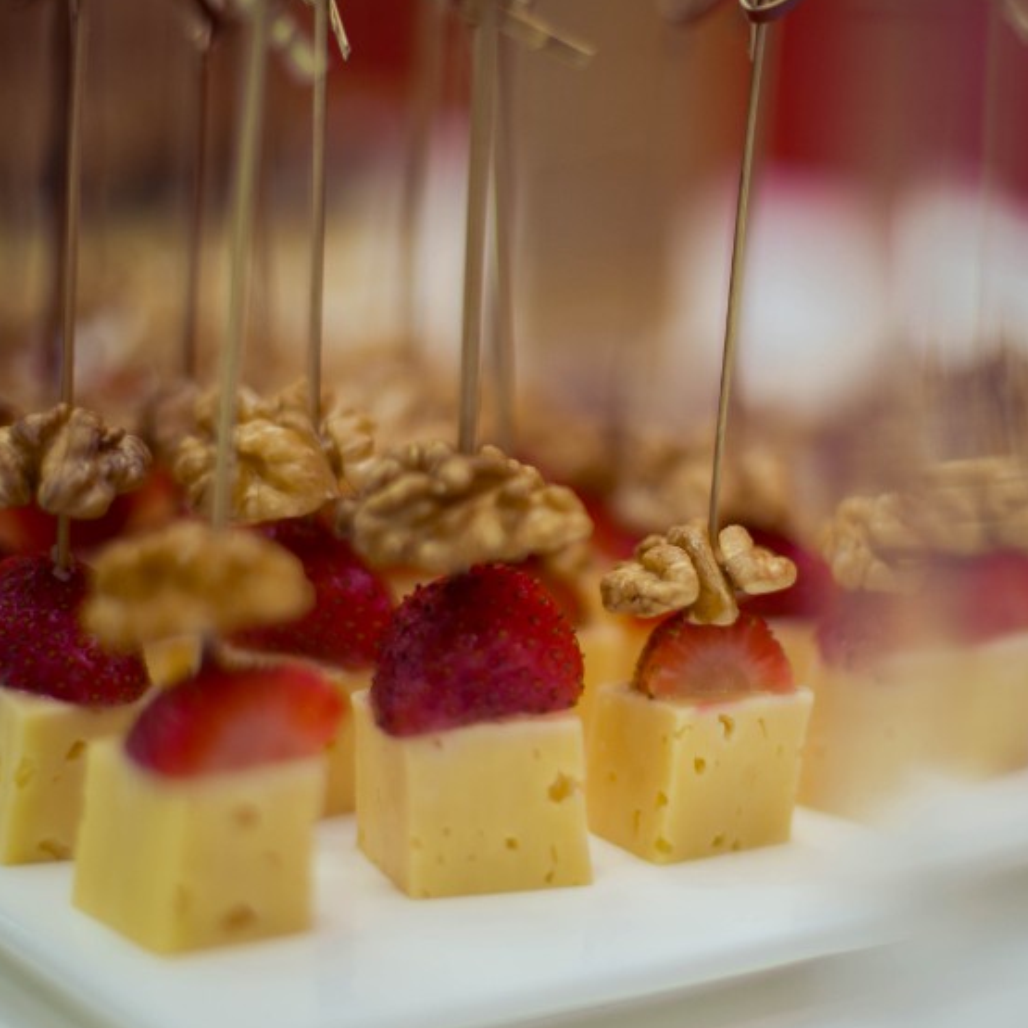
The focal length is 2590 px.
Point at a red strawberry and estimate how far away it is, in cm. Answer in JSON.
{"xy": [236, 719], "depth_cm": 27.5}
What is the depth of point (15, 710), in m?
0.300
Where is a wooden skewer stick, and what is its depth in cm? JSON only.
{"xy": [319, 195], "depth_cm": 32.3}
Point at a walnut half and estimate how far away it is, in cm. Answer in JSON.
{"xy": [454, 508], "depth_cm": 29.1}
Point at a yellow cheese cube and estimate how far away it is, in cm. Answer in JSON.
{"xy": [197, 851], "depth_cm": 27.2}
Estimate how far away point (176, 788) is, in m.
0.272
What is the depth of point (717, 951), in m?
0.279
